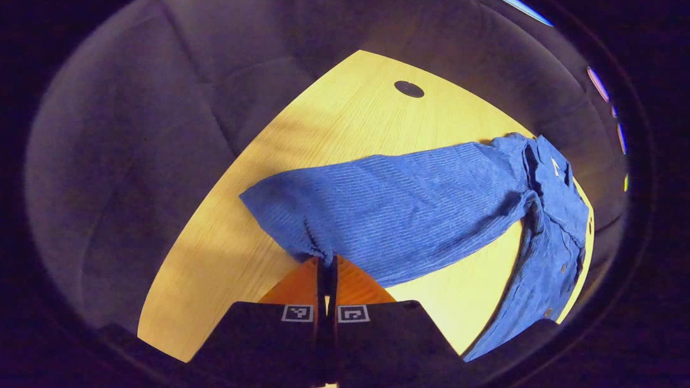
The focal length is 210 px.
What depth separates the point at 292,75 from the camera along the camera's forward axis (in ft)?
1.373

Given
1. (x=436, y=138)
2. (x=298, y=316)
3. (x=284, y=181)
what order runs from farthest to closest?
(x=436, y=138)
(x=284, y=181)
(x=298, y=316)

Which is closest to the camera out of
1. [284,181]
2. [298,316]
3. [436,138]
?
[298,316]

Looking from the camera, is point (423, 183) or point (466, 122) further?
point (466, 122)

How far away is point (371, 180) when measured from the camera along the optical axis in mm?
223

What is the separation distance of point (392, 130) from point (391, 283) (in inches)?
9.03

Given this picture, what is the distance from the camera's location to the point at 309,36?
12.02 inches

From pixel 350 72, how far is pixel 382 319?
0.409m

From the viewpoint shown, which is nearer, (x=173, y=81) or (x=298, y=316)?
(x=298, y=316)

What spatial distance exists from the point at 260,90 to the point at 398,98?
0.340m

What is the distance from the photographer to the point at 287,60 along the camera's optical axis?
0.374 metres

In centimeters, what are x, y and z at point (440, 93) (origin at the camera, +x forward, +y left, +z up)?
(33.9, -20.5, 23.1)

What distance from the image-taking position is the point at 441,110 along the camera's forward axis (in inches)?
12.78

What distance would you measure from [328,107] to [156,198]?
493 mm

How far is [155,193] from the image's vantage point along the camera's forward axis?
34.2 cm

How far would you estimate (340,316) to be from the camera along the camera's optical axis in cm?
7.0

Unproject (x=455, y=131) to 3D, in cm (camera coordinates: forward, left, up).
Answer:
(30.8, -20.0, 12.4)

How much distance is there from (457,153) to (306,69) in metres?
0.412

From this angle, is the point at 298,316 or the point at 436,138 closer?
the point at 298,316

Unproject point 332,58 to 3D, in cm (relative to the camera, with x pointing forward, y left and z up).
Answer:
(36.5, 2.1, 35.2)

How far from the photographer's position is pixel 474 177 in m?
0.246

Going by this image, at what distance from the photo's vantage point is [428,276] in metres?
0.188

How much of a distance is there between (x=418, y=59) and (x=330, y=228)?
404 mm
